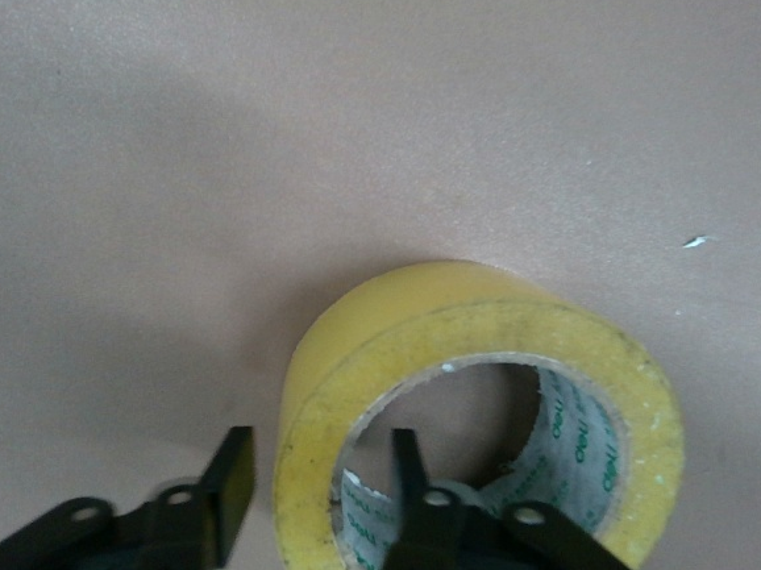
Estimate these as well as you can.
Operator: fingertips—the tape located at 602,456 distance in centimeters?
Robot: ~8.4 cm
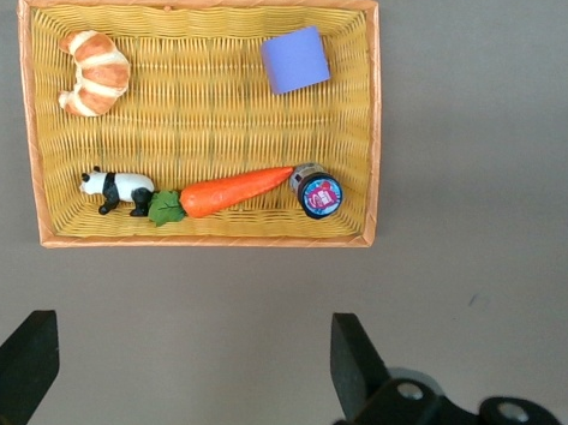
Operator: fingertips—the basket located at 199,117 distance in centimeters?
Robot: ~43.5 cm
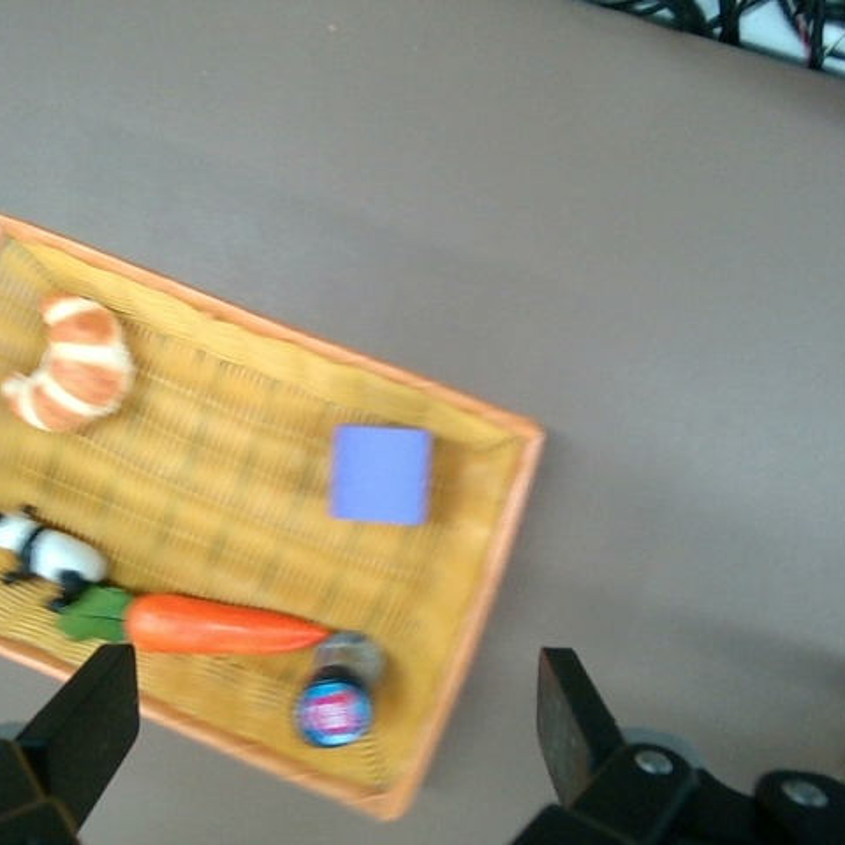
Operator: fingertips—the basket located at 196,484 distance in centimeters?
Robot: ~37.0 cm
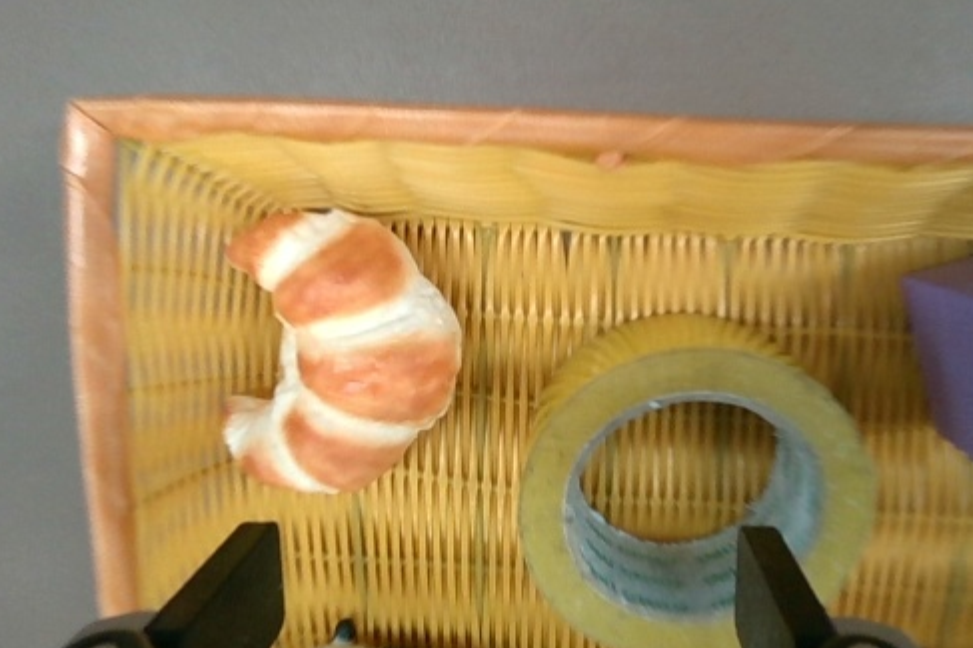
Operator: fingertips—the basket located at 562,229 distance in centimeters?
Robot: ~14.4 cm
